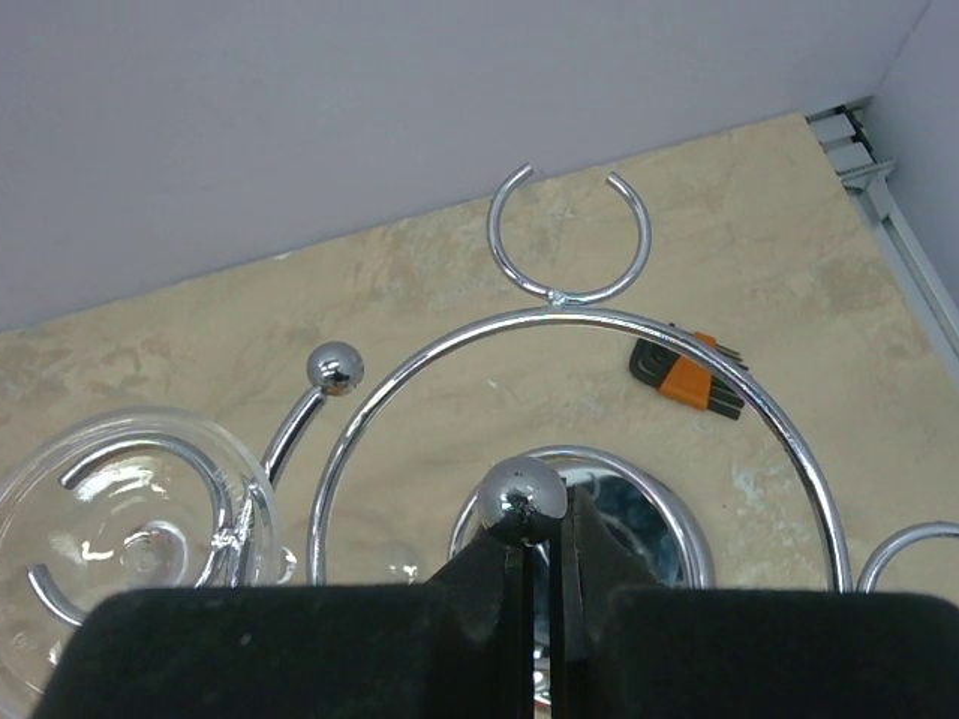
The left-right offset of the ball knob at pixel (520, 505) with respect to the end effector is 0.004 m left.
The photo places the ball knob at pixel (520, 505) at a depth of 0.121 m.
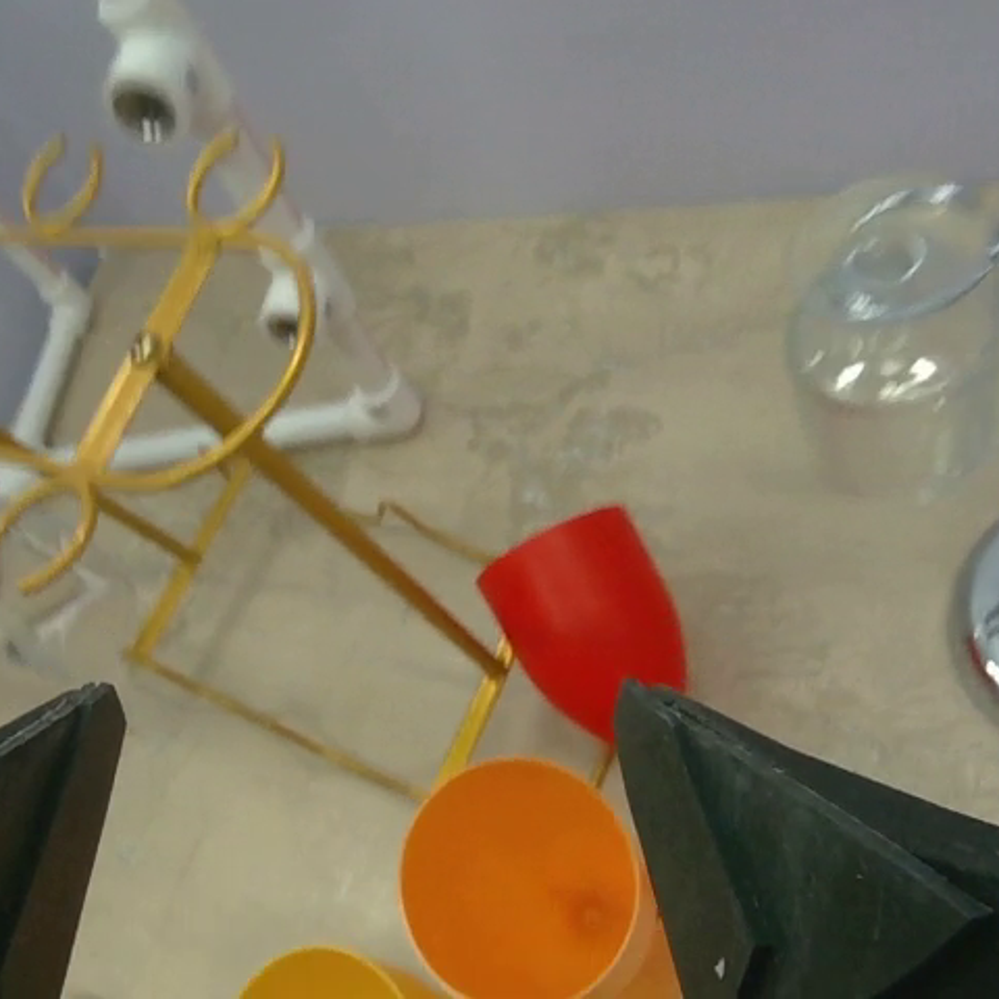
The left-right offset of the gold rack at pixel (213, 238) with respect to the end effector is 0.045 m left.
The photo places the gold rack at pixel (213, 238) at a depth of 0.256 m.
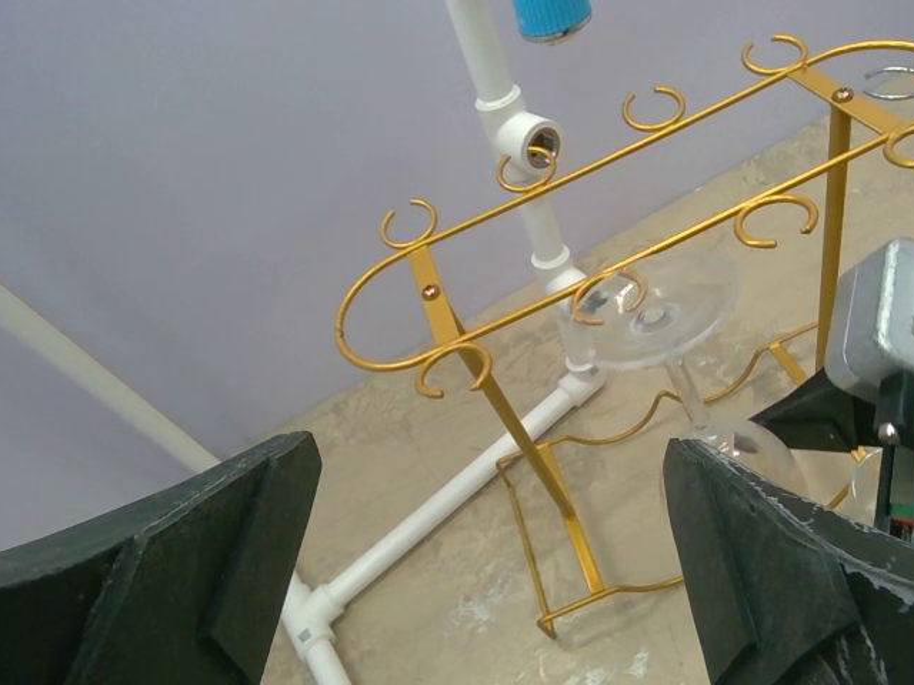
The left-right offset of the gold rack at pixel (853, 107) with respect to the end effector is 0.172 m right.
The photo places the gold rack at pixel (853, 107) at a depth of 0.299 m.
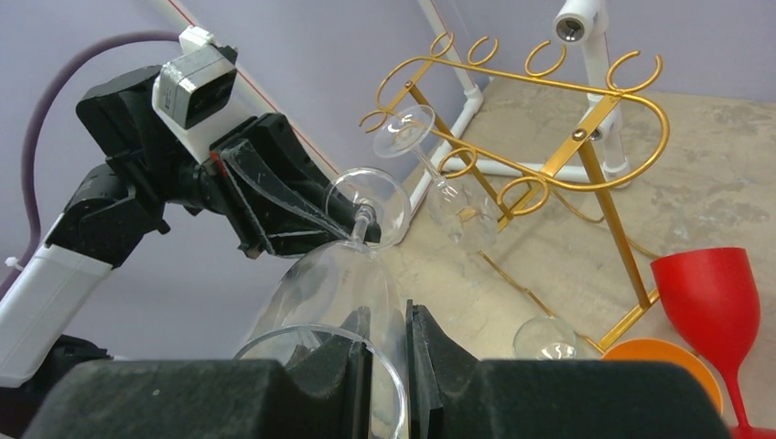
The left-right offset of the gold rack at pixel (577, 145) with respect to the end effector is 0.126 m right.
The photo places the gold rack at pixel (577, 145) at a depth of 0.268 m.
